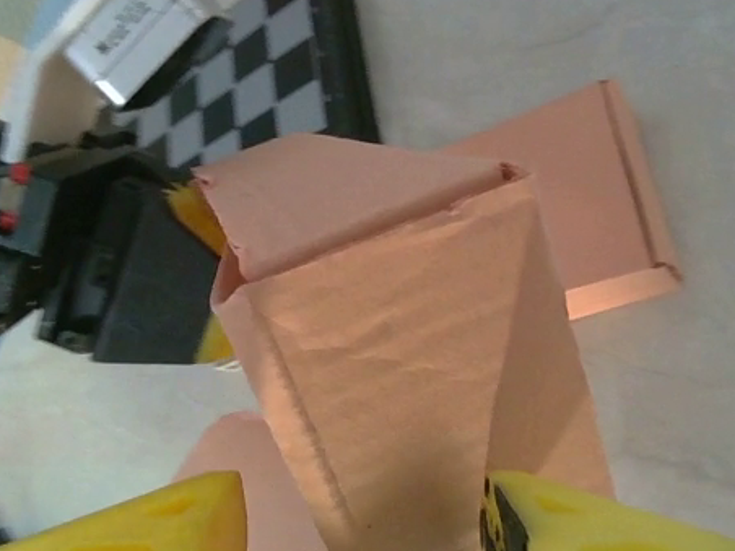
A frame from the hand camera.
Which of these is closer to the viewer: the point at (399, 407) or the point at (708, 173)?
the point at (399, 407)
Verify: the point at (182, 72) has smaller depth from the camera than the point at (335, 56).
yes
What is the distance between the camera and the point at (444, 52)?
43.7 cm
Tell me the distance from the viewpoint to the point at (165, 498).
8.1 cm
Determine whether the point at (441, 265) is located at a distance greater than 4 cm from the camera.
yes
